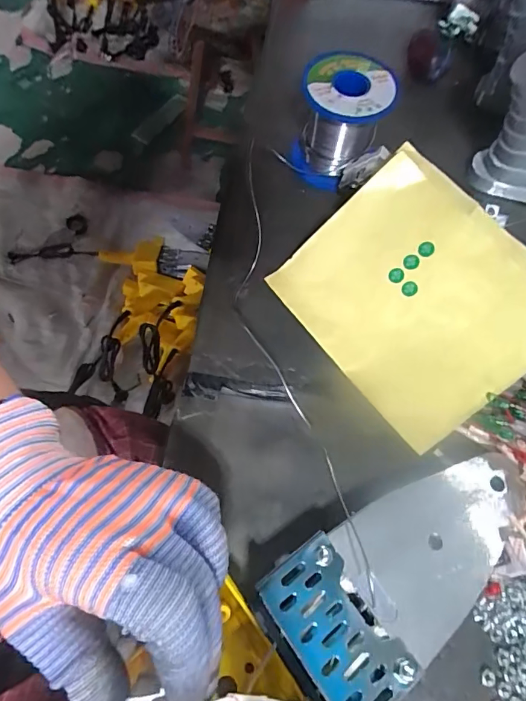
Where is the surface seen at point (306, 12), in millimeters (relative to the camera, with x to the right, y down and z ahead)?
(44, -343, 442)

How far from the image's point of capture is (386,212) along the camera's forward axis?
0.932 ft

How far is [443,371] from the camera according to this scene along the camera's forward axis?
269 mm

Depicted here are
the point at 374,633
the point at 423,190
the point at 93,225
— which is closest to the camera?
the point at 374,633

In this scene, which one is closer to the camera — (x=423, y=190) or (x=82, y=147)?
(x=423, y=190)

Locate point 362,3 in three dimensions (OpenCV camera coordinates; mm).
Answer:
(104, -364, 457)

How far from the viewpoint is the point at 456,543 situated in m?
0.234

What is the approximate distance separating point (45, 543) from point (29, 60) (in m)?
1.984

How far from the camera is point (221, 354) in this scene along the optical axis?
0.284 meters

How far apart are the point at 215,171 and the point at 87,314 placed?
61.3 cm

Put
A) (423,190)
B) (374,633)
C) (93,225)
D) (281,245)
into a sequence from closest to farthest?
(374,633), (423,190), (281,245), (93,225)

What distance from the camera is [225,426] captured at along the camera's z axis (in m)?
0.264

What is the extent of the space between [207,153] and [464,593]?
136.1cm

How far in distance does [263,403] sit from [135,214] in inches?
47.95

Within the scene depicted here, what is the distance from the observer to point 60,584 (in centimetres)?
15.9

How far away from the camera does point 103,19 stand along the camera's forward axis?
1.633 m

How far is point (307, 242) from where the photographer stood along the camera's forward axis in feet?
0.989

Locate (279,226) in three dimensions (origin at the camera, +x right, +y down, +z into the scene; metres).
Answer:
(0.012, -0.093, 0.326)

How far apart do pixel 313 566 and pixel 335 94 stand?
29.1 centimetres

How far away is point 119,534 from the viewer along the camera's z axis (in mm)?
167

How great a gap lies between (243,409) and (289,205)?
16.8 centimetres

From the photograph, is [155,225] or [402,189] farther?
[155,225]
